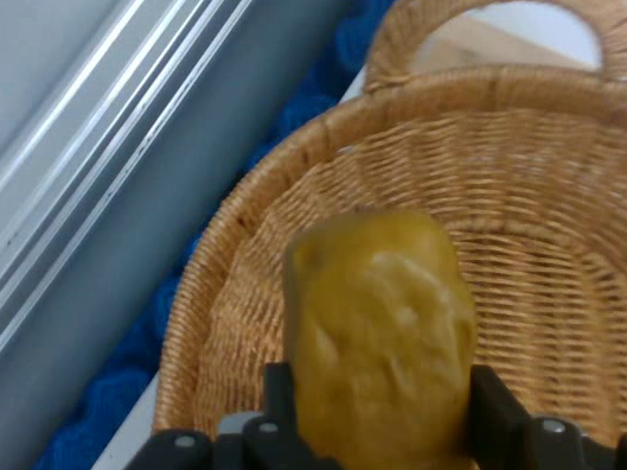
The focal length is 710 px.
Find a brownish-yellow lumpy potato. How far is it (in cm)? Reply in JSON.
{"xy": [381, 356], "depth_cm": 15.9}
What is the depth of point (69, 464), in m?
0.598
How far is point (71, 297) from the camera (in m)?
0.565
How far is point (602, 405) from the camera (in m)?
0.313
